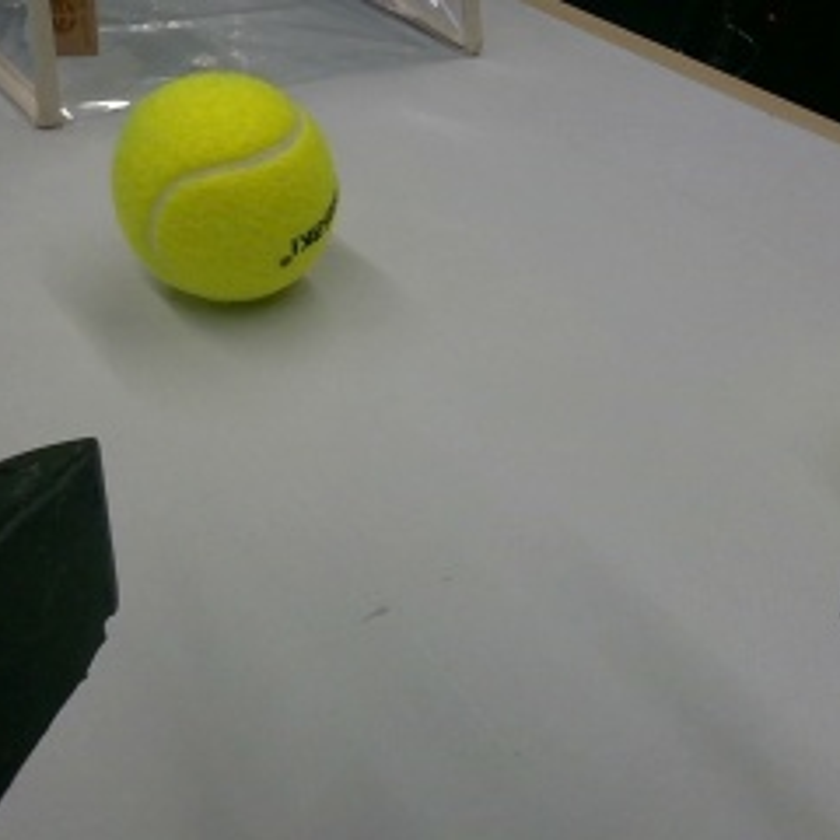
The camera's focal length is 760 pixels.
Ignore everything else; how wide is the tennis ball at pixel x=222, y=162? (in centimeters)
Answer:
6.2 centimeters
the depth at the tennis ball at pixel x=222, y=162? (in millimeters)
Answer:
201 millimeters
